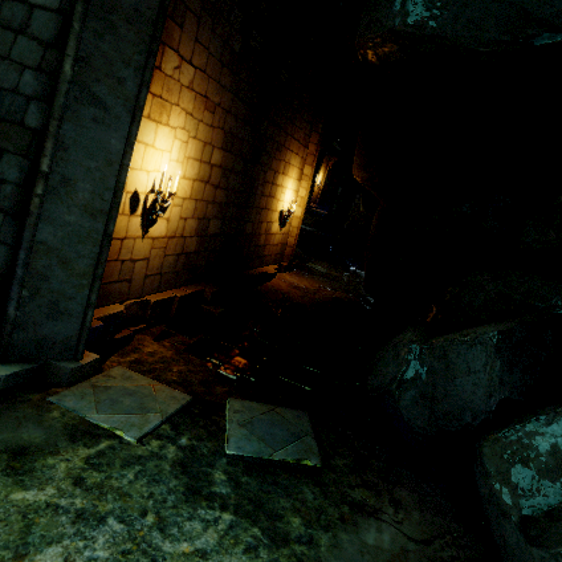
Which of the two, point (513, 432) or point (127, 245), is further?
point (127, 245)

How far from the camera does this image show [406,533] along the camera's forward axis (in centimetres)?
454

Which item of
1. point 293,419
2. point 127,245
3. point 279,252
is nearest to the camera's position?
point 293,419

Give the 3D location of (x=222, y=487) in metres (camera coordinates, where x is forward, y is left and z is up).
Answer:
(4.32, 0.53, -1.97)

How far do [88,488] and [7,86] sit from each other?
4.40 metres

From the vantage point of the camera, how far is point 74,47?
446 centimetres

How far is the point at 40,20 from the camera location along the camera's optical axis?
5.03 meters

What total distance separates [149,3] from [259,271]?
743 centimetres

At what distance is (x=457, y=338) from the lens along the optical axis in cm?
529

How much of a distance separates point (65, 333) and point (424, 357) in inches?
175

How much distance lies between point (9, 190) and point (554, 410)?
6448 millimetres

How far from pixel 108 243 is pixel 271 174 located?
6285 millimetres

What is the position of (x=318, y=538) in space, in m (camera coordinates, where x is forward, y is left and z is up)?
(4.09, -0.38, -2.39)

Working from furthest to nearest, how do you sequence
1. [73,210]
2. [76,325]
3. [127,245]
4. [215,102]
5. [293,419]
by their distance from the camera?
[215,102], [127,245], [293,419], [76,325], [73,210]

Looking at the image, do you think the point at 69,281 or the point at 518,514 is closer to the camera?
the point at 518,514

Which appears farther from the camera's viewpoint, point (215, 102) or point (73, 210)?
point (215, 102)

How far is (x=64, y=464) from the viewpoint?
4.05 m

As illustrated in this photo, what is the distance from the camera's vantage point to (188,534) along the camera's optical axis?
3.68 m

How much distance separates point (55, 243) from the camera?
4898mm

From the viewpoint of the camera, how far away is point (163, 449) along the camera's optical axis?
4.58 m

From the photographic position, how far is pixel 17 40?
5105mm

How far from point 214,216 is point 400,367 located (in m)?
4.71

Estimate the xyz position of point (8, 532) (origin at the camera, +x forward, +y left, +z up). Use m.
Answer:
(3.33, 1.85, -1.73)
